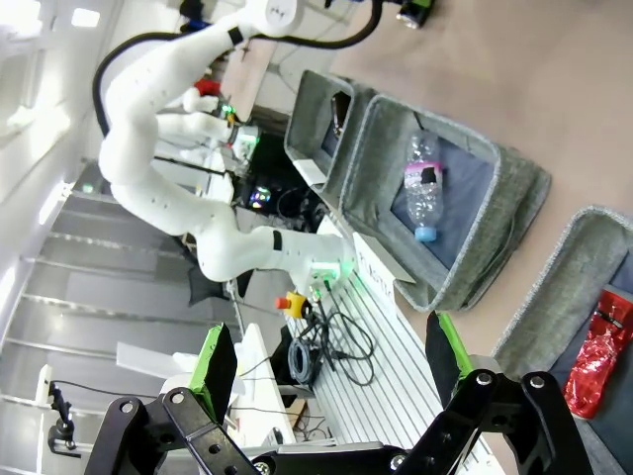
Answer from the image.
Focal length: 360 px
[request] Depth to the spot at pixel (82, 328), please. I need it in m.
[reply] ~3.02 m
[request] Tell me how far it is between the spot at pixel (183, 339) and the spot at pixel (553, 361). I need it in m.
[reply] ~3.95 m
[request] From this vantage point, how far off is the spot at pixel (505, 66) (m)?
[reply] ~0.44 m
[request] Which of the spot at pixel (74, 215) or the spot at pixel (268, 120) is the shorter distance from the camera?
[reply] the spot at pixel (268, 120)
